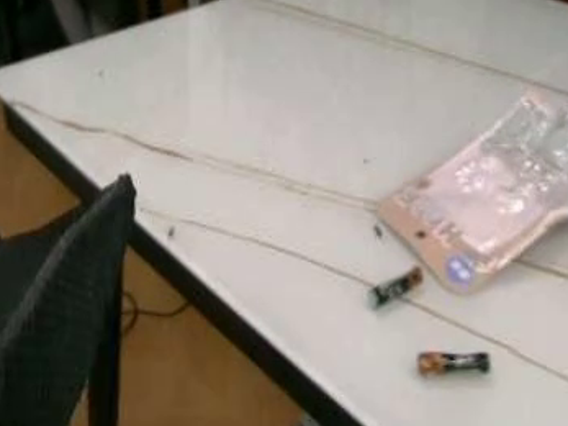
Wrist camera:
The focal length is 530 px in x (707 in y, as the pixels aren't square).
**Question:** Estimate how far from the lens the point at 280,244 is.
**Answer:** Its depth is about 0.40 m.

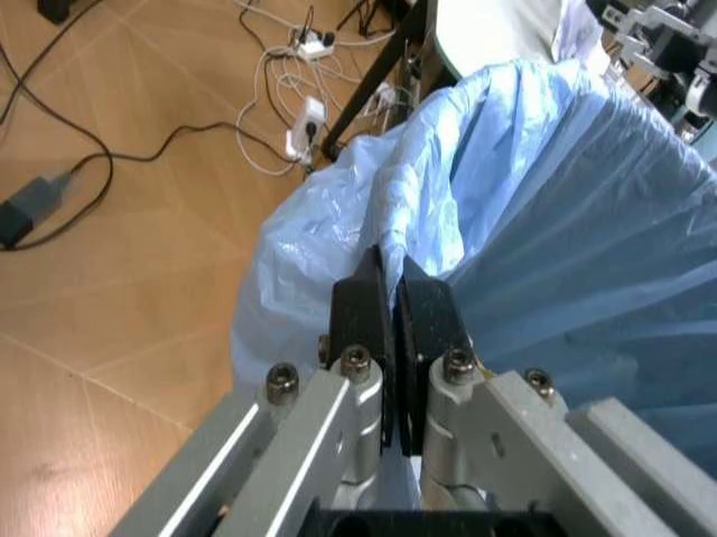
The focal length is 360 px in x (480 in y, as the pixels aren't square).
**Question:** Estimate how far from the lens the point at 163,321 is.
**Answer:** Its depth is about 0.84 m.

